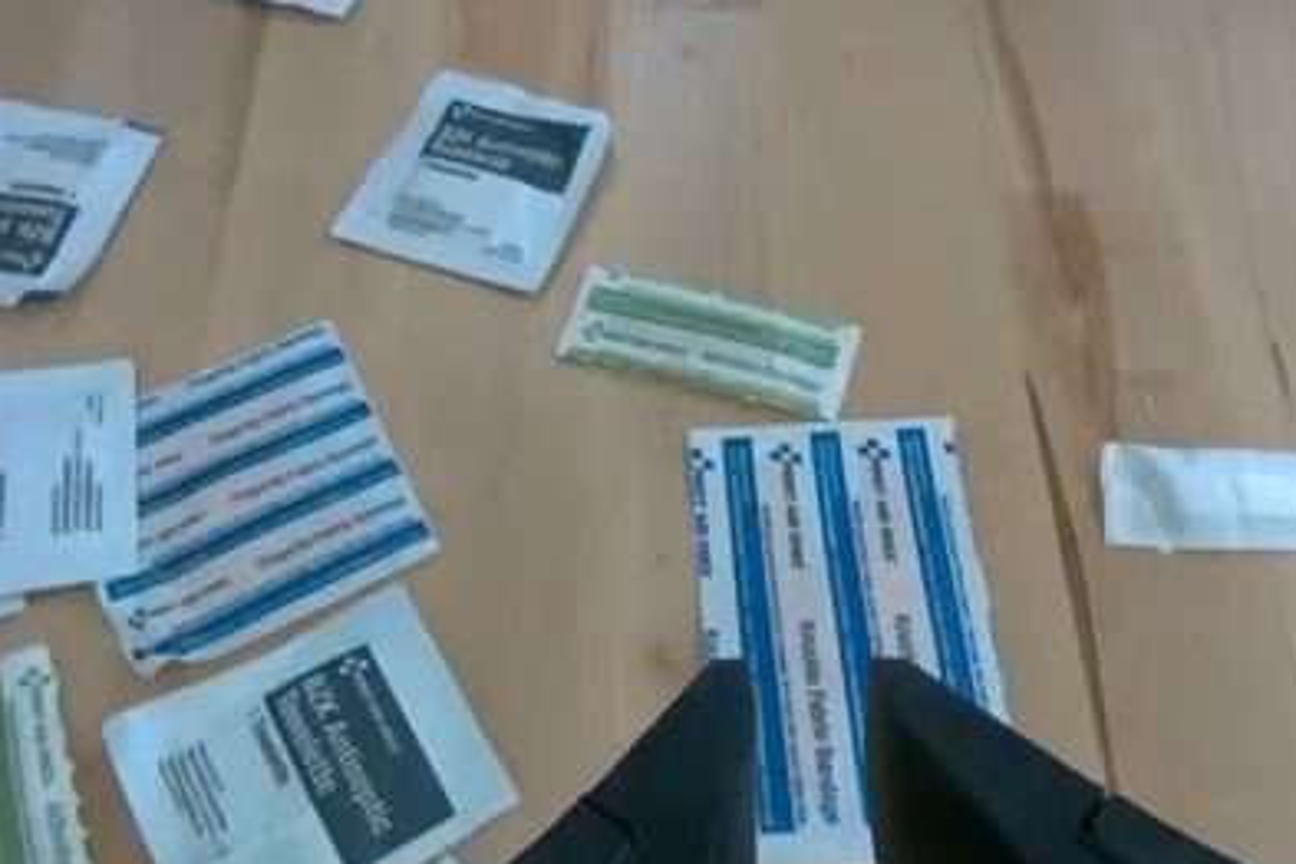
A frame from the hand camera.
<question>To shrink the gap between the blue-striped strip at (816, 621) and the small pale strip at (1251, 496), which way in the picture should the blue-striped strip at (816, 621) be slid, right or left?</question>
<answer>Right</answer>
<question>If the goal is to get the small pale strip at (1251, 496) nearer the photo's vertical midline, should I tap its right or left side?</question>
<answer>Right</answer>
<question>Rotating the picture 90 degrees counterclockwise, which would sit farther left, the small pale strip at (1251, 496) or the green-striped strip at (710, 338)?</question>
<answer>The green-striped strip</answer>
